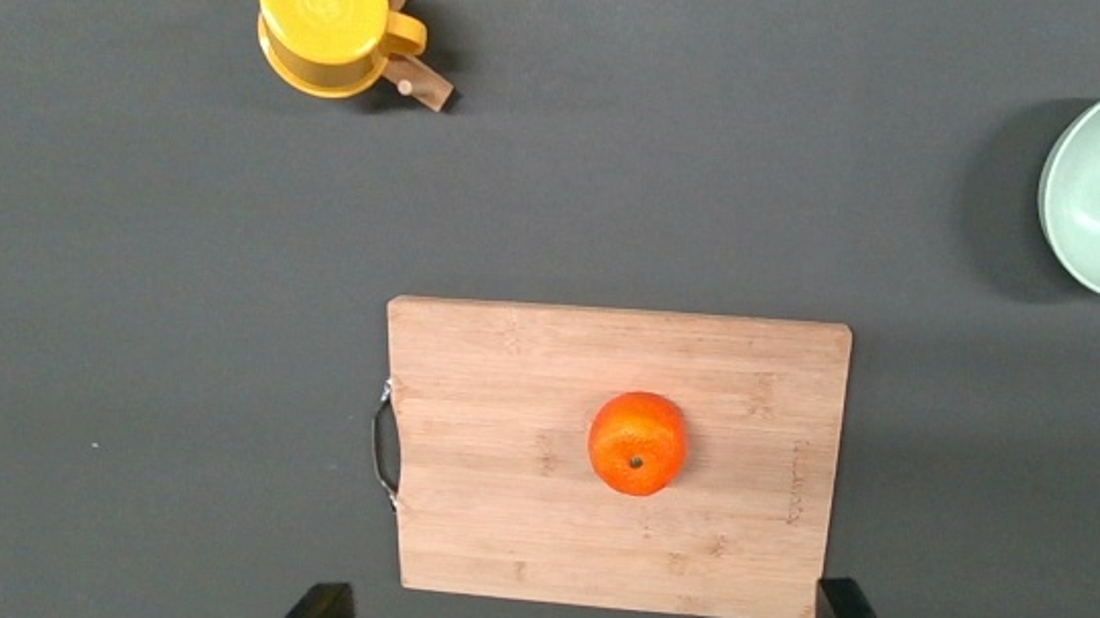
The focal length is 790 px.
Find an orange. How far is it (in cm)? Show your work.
Pixel: (639, 427)
Endpoints: (637, 393), (637, 495)
Size in pixels = 495 - 393 = 102 px
Actual size ≈ 7.0 cm
Depth = focal length · actual size / size in pixels = 790 · 7.0 / 102 = 54.2 cm
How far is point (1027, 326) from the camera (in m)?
0.55
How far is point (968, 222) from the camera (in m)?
0.53
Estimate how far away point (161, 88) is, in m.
0.55
